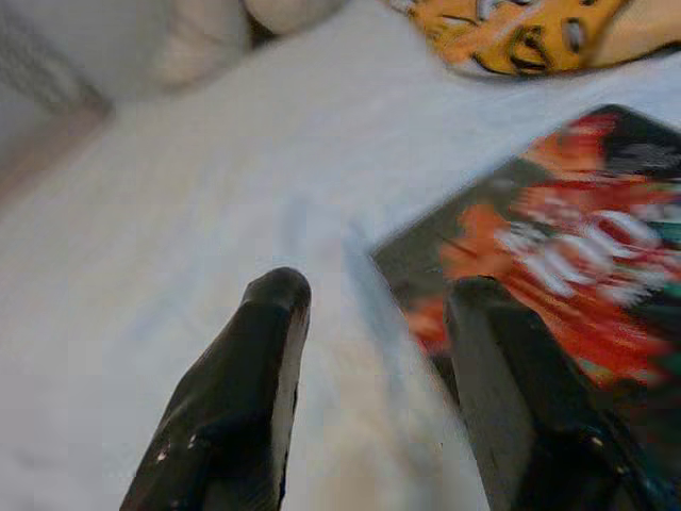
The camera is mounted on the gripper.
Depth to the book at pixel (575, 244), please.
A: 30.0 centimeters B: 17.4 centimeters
B
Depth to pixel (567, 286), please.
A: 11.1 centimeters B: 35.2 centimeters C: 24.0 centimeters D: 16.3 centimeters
D
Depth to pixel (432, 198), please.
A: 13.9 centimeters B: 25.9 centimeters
B
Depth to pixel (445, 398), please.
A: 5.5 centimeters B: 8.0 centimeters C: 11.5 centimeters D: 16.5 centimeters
D
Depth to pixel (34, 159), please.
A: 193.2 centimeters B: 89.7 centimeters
B
